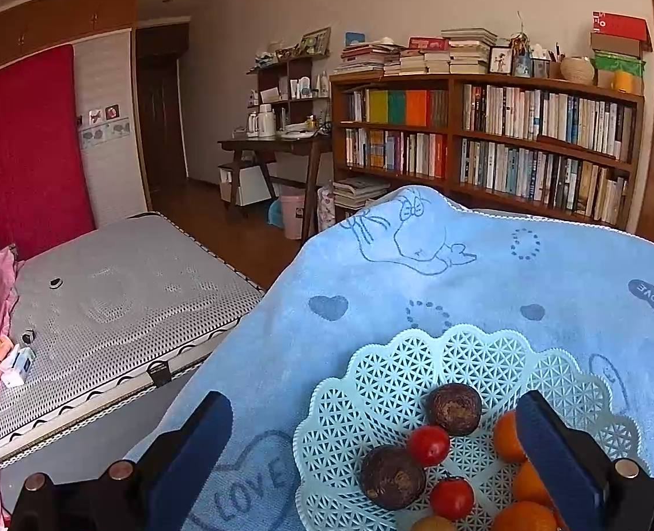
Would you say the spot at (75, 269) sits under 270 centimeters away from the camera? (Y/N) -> Y
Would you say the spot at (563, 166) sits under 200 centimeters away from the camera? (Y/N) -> Y
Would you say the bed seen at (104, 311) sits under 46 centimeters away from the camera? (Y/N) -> N
